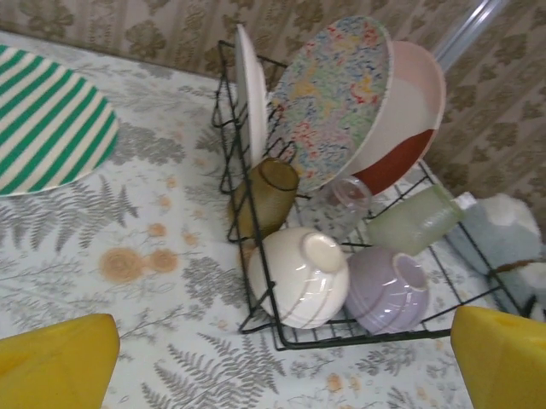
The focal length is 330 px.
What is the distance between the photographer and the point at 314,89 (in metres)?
0.48

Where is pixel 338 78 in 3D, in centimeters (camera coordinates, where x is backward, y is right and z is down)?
(-44.3, 8.3, -16.9)

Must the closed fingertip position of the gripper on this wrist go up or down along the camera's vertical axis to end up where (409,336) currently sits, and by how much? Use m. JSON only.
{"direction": "down", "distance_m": 0.078}

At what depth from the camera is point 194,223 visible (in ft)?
1.32

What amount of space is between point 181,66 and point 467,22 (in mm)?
691

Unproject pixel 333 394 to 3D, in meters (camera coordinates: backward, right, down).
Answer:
(-0.344, 0.060, 0.198)

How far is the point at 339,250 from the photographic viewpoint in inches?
13.98

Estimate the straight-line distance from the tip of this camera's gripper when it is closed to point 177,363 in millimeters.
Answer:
246

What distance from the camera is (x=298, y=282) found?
322mm

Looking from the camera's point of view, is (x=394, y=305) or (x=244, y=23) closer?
(x=394, y=305)

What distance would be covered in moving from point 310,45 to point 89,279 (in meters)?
0.44

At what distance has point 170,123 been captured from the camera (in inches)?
19.61

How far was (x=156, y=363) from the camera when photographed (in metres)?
0.29

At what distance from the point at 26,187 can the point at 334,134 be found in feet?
1.13

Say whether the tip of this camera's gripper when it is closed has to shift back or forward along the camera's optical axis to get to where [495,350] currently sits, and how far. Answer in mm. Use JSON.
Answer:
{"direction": "back", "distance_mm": 18}

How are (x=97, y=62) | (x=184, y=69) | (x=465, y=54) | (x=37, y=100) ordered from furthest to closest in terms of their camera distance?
(x=465, y=54) → (x=184, y=69) → (x=97, y=62) → (x=37, y=100)

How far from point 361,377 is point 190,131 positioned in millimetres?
405

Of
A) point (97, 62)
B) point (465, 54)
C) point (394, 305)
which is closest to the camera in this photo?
point (394, 305)

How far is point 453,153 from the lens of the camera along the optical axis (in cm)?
86.0

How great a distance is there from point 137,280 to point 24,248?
0.10 meters

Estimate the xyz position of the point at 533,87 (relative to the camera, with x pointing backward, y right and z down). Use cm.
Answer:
(-71.5, 56.0, -25.6)

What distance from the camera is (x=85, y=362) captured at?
0.08 metres

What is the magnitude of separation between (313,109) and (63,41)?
0.42m

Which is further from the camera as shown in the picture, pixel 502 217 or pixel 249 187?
pixel 502 217

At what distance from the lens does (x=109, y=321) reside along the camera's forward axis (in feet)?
0.30

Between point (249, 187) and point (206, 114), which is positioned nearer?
point (249, 187)

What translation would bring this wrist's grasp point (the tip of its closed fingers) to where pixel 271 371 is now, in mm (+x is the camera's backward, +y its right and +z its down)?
(-237, -6, 132)
